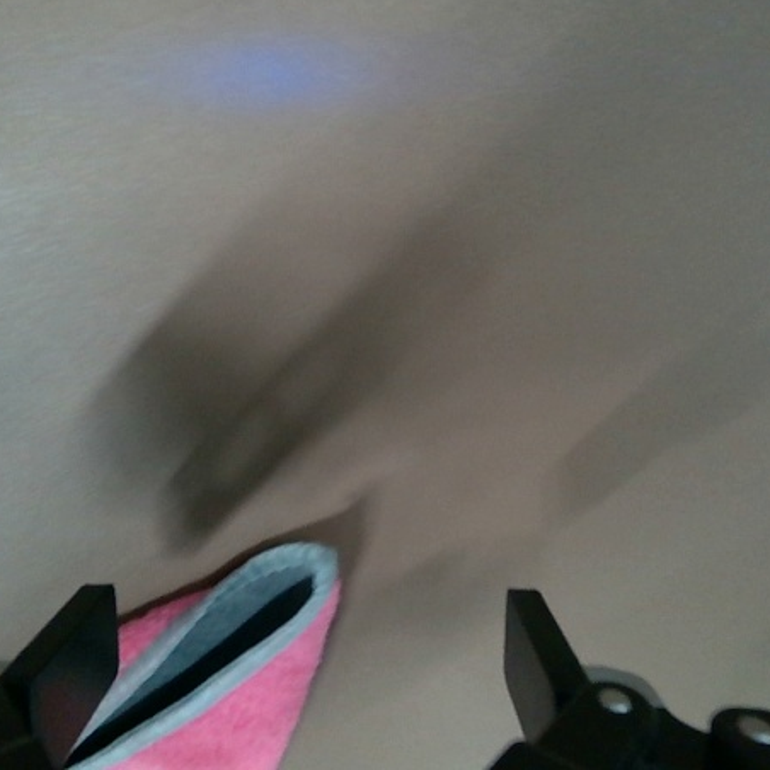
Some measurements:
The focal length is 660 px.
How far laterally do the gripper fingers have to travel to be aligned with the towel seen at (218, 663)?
28 mm left to line up with the towel seen at (218, 663).
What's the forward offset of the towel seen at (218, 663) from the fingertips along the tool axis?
11 mm or so.
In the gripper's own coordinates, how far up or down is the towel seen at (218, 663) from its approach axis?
The up/down move of the end effector in its own frame that lines it up with the towel seen at (218, 663) is 23 mm down.
